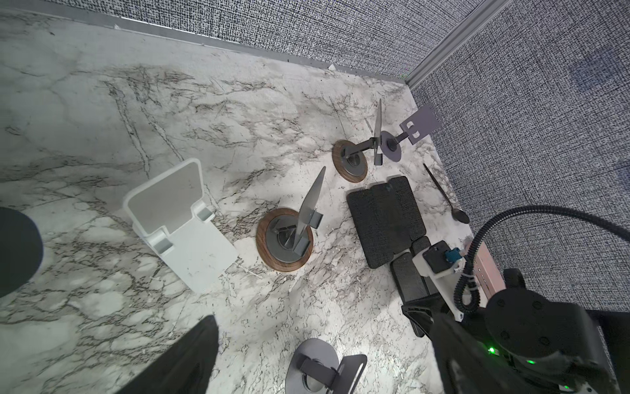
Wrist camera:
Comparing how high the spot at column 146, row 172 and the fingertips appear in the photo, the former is higher.
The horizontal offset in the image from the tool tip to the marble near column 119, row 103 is 26.1 cm to the left.
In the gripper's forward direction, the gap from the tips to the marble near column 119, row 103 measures 24.8 cm.
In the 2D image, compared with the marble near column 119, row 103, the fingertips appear lower.
